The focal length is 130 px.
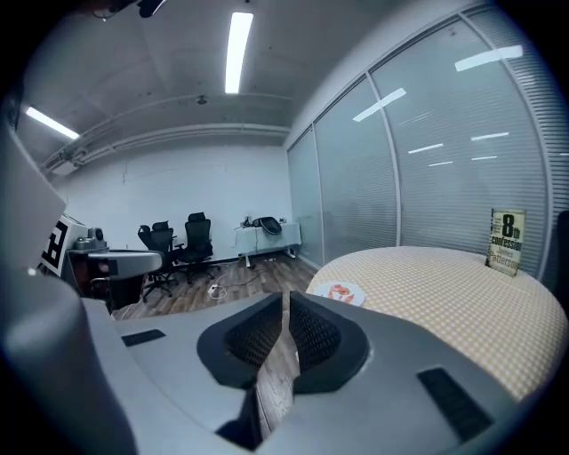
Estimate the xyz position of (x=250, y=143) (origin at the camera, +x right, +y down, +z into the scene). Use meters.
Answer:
(-0.795, -1.886, 2.712)

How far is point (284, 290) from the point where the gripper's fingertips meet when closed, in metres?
1.754

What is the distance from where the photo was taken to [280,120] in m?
2.641

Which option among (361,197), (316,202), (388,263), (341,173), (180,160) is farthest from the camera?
(180,160)

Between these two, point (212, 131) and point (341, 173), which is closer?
point (341, 173)

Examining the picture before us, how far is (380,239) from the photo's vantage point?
1101 millimetres

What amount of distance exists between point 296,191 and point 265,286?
1.813 metres

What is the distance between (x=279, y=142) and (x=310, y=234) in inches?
89.77

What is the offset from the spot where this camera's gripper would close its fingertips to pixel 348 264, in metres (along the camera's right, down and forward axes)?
(0.310, 0.127, 0.491)

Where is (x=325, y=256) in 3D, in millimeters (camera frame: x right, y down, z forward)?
(605, 443, 1949)

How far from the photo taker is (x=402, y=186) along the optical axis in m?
0.846

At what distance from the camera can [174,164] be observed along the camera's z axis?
2.223 m

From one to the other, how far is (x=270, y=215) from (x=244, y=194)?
708mm

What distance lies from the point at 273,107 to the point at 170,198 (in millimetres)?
2870

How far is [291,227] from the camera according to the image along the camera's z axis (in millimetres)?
2572

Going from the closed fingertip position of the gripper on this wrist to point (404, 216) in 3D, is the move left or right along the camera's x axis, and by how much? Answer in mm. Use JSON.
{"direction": "right", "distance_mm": 950}

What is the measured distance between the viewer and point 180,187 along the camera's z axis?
7.532 feet

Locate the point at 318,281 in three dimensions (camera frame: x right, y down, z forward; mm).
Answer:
(126, 206, 482)

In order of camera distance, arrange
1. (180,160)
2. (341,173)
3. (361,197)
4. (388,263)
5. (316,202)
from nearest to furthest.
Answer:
(388,263)
(361,197)
(341,173)
(316,202)
(180,160)

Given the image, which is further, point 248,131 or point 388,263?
point 248,131

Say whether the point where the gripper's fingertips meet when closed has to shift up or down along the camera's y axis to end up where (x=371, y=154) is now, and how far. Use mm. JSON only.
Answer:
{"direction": "up", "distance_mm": 738}

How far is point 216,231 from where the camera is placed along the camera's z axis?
2.580 m

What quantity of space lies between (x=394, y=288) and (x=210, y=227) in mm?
2896

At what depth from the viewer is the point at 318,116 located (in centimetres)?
160.8

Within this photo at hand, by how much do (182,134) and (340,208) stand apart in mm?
3036

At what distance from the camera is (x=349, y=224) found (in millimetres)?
1451

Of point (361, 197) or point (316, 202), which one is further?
point (316, 202)
